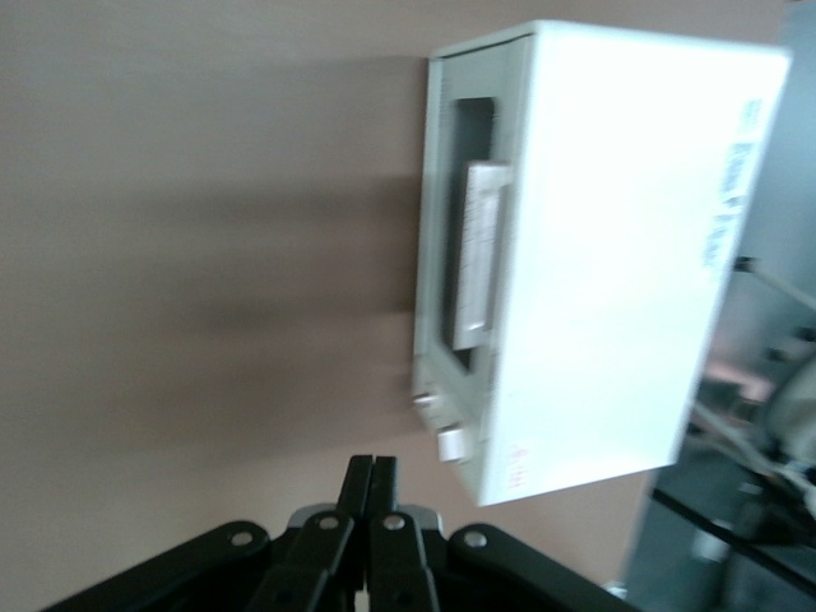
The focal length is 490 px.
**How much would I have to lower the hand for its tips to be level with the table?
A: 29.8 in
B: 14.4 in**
B

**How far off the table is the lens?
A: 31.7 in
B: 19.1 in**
B

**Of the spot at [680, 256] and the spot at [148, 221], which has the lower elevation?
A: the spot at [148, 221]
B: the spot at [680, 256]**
A

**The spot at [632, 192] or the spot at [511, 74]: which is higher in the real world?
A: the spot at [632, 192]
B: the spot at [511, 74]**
A

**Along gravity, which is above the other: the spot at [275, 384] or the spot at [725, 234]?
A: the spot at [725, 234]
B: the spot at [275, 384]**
A

